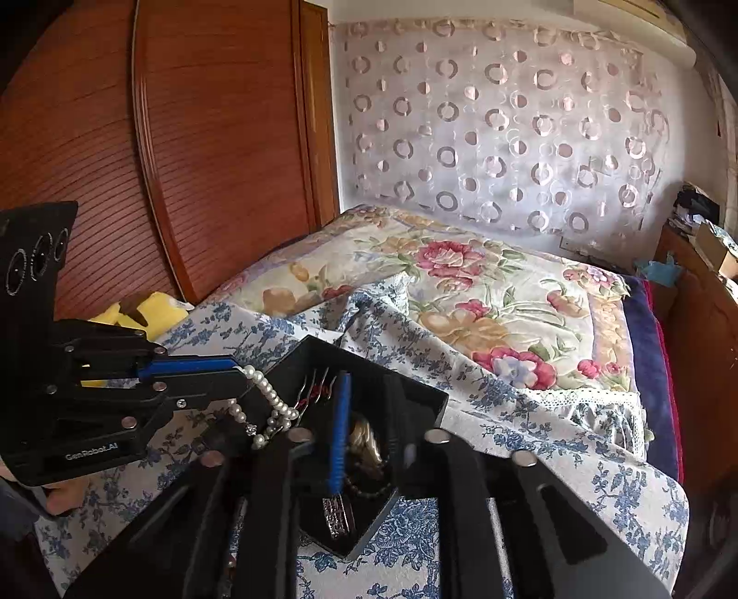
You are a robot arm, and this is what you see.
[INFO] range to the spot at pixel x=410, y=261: 1.03 meters.
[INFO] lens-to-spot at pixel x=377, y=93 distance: 1.59 meters.
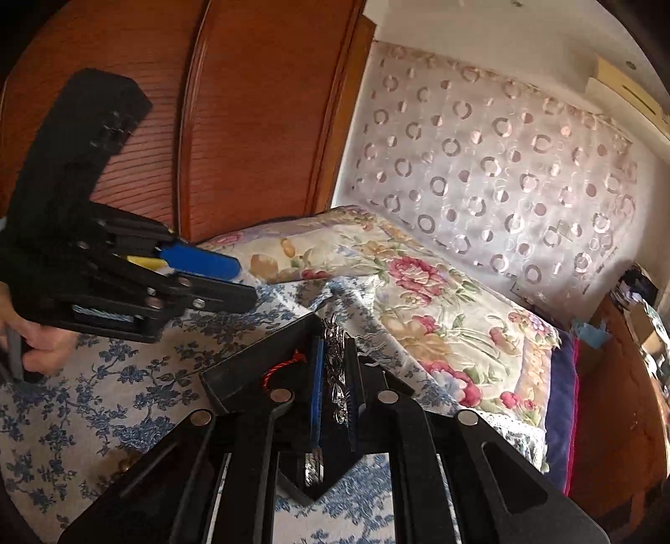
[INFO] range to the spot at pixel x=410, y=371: 0.47 meters.
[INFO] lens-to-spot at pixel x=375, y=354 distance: 0.53 meters.
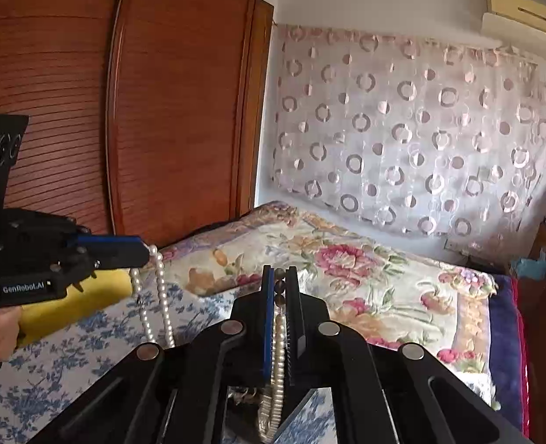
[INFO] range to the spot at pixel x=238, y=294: 0.87 meters.
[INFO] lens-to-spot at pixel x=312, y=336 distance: 0.08 meters.
